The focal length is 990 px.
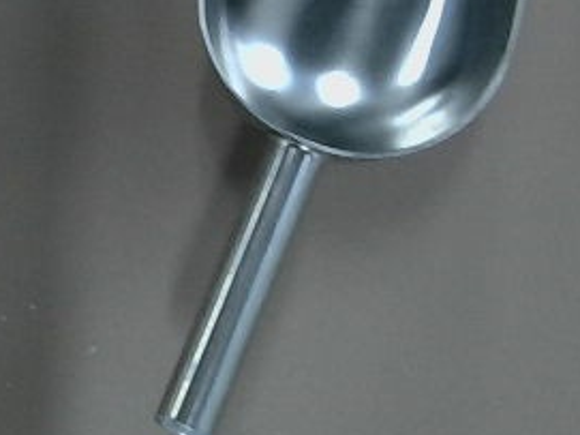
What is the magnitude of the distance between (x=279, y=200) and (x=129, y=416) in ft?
0.340

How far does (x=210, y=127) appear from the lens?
1.132 ft

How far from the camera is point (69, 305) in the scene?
13.53 inches

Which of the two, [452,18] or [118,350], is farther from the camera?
[118,350]

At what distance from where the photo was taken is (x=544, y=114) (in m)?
0.356

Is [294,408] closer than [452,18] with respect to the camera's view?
No

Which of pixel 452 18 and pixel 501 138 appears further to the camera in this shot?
pixel 501 138

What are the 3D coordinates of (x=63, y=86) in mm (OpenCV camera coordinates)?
(-79, -46, 339)

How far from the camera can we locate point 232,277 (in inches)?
11.71

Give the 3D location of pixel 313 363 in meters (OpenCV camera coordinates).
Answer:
(0.008, 0.051, 0.353)

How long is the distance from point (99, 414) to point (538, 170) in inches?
6.87

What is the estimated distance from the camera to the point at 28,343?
0.343m

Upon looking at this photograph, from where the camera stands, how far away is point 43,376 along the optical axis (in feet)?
1.129

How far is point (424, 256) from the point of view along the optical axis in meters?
0.355

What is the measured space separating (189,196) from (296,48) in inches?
2.56

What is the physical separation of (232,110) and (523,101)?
0.100 m

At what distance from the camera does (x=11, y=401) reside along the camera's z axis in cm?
34.3

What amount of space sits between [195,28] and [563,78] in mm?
127

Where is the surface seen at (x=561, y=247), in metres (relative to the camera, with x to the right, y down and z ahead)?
(0.092, 0.010, 0.359)

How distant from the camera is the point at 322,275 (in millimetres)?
352

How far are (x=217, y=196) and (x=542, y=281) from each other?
0.116 m
